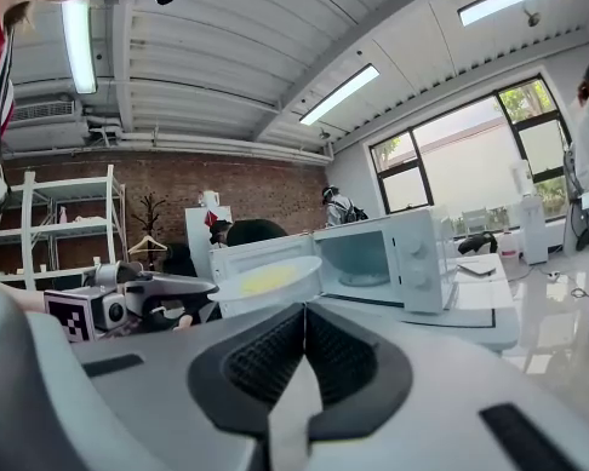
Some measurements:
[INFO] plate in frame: Yes.
